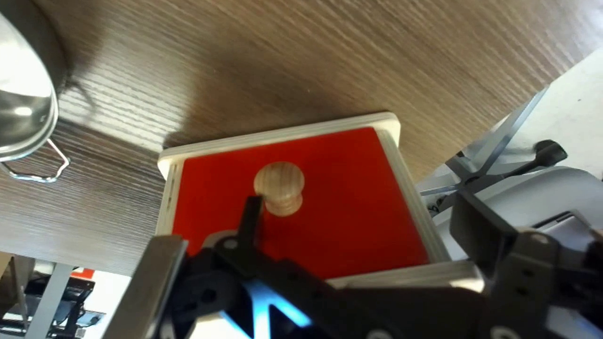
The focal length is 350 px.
Edge to edge, the knob spans 23 mm.
The z-distance from the camera to the knob is 161 mm.
